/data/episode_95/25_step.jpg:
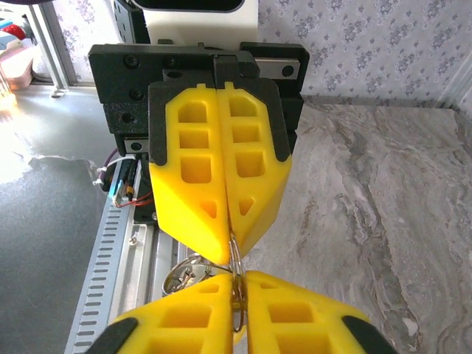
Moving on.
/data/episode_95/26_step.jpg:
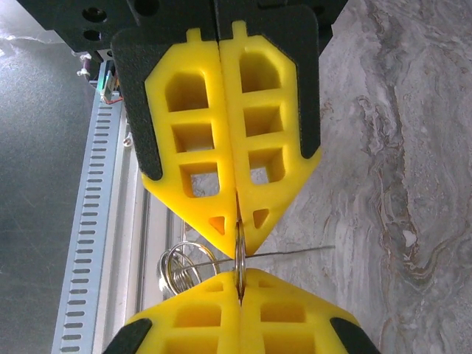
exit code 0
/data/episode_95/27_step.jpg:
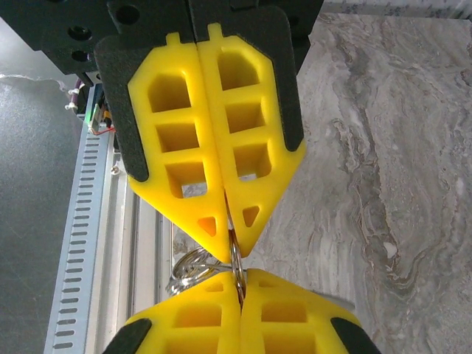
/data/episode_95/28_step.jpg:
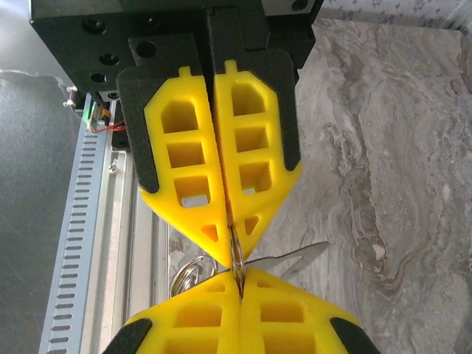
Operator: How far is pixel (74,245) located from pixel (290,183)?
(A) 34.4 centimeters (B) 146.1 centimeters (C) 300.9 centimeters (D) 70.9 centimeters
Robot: (A)
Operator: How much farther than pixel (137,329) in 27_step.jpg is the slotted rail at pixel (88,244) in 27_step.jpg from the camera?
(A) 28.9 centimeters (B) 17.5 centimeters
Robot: (A)
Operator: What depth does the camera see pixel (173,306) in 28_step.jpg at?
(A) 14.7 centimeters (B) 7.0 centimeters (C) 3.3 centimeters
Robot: (B)
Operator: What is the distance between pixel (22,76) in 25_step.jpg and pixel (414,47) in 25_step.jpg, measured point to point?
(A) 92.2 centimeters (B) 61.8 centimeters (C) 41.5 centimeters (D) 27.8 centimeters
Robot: (A)
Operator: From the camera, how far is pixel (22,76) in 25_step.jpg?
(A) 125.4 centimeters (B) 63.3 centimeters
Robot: (B)
